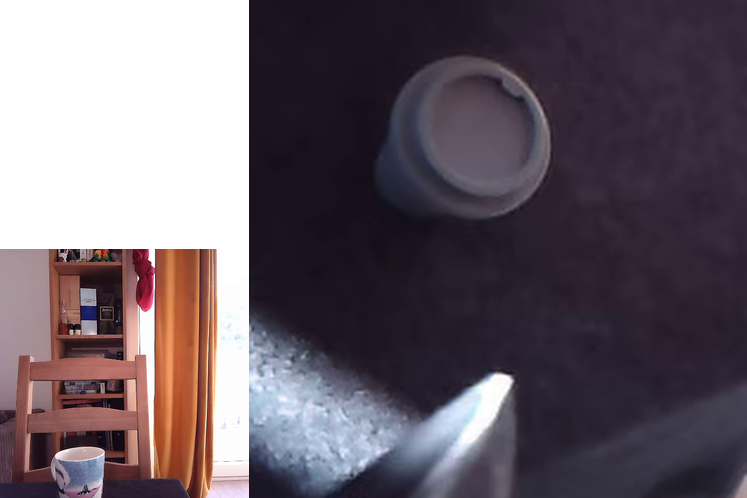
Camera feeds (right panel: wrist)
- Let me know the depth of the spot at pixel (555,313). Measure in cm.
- 28.0 cm.
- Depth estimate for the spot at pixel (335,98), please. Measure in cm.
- 26.7 cm.
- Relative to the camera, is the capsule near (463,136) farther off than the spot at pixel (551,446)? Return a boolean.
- False
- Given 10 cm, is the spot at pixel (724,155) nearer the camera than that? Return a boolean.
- False
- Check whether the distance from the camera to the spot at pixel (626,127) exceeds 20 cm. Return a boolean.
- True
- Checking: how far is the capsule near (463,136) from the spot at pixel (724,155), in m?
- 0.109 m.
